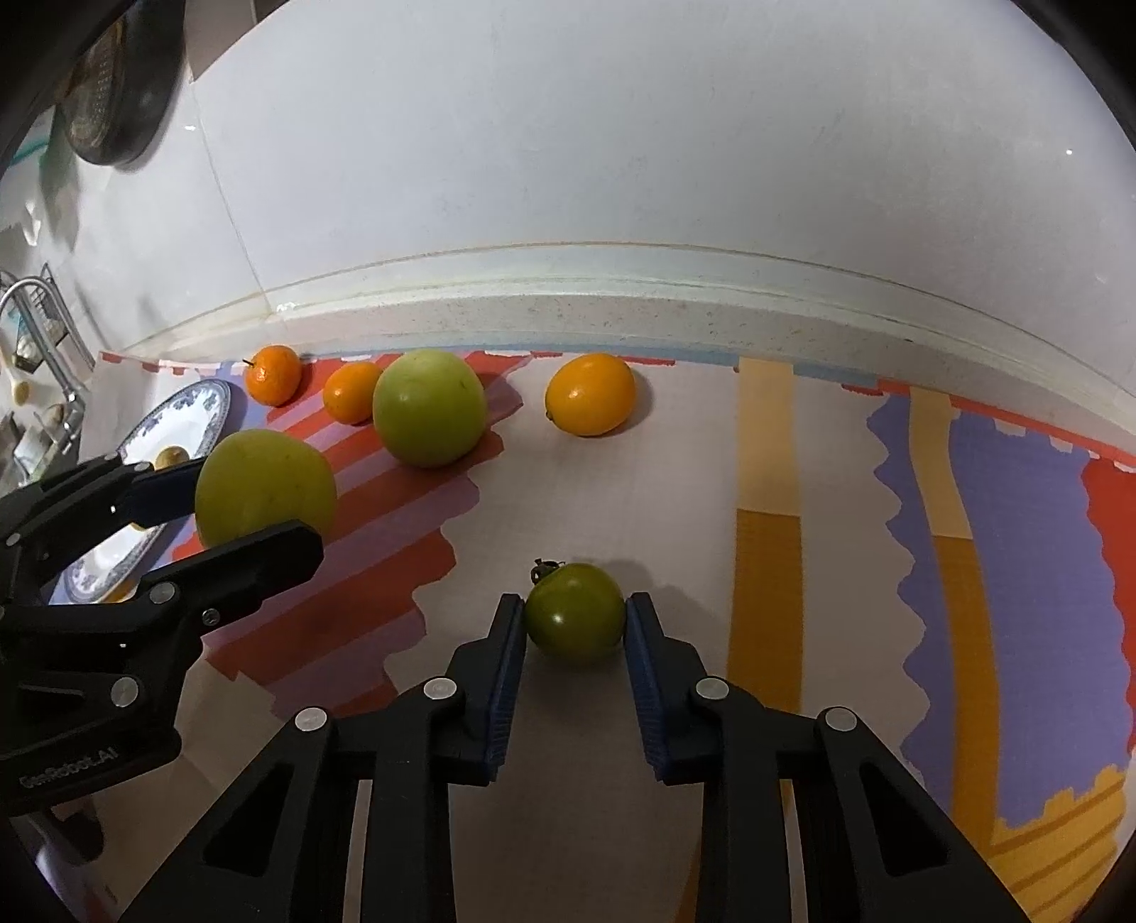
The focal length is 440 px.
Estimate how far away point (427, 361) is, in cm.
16.3
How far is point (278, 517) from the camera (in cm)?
9.9
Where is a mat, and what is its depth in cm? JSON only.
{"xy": [710, 533], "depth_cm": 14.9}
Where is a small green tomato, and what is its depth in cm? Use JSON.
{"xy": [575, 620], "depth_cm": 11.0}
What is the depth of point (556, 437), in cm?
18.5
